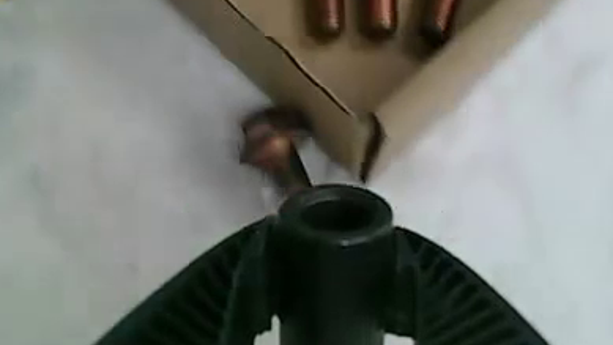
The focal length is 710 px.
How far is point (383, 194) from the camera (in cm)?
19.7
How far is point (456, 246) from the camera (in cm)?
19.4
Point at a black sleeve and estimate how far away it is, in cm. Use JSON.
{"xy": [333, 304], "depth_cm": 11.7}
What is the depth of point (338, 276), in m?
0.12
